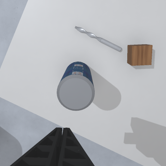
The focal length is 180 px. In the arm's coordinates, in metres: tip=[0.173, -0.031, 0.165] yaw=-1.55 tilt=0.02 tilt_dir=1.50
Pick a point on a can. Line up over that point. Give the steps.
Can: pixel (76, 87)
Where the gripper would land: (71, 93)
Gap right in the picture ≈ 0.006 m
Gap up in the picture ≈ 0.009 m
Picture right, in the arm's axes = (cos(yaw), sin(yaw)) = (cos(-1.55), sin(-1.55)) = (0.021, -1.000)
Picture up, in the arm's axes = (-sin(yaw), cos(yaw)) = (1.000, 0.021)
Move = gap right * picture right + gap up * picture up = 0.006 * (0.021, -1.000) + 0.009 * (1.000, 0.021) = (0.009, -0.006) m
Target = tip + move = (0.173, -0.031) + (0.009, -0.006) = (0.182, -0.037) m
Distance to move = sqrt(0.009^2 + (-0.006)^2) = 0.011 m
Already lined up (within 0.02 m)? 0.011 < 0.02, so yes
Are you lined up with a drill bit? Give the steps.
Drill bit: pixel (99, 39)
Where the gripper would land: (71, 93)
Gap right in the picture ≈ 0.045 m
Gap up in the picture ≈ 0.071 m
Picture right, in the arm's axes = (cos(yaw), sin(yaw)) = (cos(-1.55), sin(-1.55)) = (0.021, -1.000)
Picture up, in the arm's axes = (-sin(yaw), cos(yaw)) = (1.000, 0.021)
Move = gap right * picture right + gap up * picture up = 0.045 * (0.021, -1.000) + 0.071 * (1.000, 0.021) = (0.072, -0.044) m
Target = tip + move = (0.173, -0.031) + (0.072, -0.044) = (0.245, -0.075) m
Distance to move = sqrt(0.072^2 + (-0.044)^2) = 0.084 m
Lined up (within 0.02 m)? 0.084 >= 0.02, so no
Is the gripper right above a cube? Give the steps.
Cube: pixel (139, 54)
Where the gripper would land: (71, 93)
Gap right in the picture ≈ 0.117 m
Gap up in the picture ≈ 0.047 m
Picture right, in the arm's axes = (cos(yaw), sin(yaw)) = (cos(-1.55), sin(-1.55)) = (0.021, -1.000)
Picture up, in the arm's axes = (-sin(yaw), cos(yaw)) = (1.000, 0.021)
Move = gap right * picture right + gap up * picture up = 0.117 * (0.021, -1.000) + 0.047 * (1.000, 0.021) = (0.049, -0.116) m
Target = tip + move = (0.173, -0.031) + (0.049, -0.116) = (0.222, -0.147) m
Distance to move = sqrt(0.049^2 + (-0.116)^2) = 0.126 m
Lined up (within 0.02 m)? 0.126 >= 0.02, so no
